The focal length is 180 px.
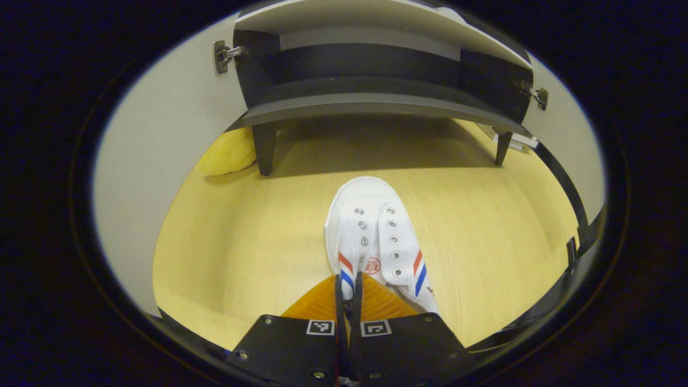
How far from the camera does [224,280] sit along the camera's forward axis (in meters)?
0.16

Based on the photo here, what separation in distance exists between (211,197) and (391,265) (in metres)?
0.32

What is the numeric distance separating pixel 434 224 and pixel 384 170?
12.6cm

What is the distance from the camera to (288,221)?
0.22 metres

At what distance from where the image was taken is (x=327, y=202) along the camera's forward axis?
0.24 m

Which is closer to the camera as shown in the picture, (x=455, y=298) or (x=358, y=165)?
(x=455, y=298)

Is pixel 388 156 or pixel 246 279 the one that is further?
pixel 388 156

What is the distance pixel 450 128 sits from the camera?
1.202ft

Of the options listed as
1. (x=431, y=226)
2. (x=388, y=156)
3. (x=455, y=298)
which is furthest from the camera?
(x=388, y=156)

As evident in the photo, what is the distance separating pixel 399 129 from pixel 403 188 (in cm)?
19.4

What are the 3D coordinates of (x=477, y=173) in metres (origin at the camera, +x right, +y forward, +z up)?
(0.262, 0.262, 0.050)

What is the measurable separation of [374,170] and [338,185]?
67 mm

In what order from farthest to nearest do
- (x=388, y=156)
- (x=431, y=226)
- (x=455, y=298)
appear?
(x=388, y=156) → (x=431, y=226) → (x=455, y=298)

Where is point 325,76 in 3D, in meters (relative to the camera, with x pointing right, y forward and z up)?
(-0.043, 0.306, 0.314)

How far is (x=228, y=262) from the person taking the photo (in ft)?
0.59

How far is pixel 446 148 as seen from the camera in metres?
0.31

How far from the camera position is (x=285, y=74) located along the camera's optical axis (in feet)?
0.96

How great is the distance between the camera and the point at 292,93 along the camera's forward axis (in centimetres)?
20.8

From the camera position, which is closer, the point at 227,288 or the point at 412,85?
the point at 227,288

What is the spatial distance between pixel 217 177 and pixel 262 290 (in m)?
0.27

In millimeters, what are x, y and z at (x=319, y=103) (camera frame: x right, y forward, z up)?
(-28, 165, 117)

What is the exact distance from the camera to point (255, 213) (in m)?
0.23

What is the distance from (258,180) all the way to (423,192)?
0.899 ft
